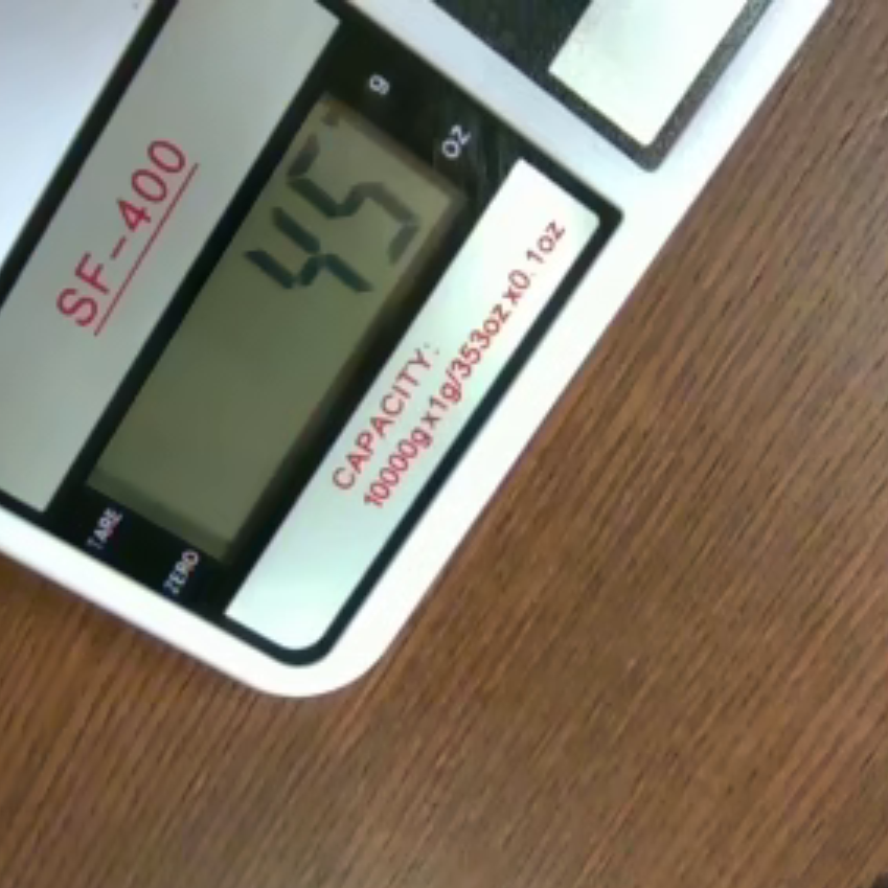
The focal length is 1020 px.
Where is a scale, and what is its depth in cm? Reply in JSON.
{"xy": [171, 268], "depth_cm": 11.5}
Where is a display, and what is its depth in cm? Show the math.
Location: (353, 218)
Edge pixels: (160, 522), (396, 144)
Size in the image = sqrt((396 - 160)^2 + (522 - 144)^2) = 446 px
Real size ≈ 5.1 cm
Distance from the camera = focal length * real size / size in the image = 1020 * 5.1 / 446 = 11.7 cm
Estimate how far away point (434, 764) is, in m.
0.151
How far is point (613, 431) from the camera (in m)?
0.141
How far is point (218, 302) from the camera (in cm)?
11.6
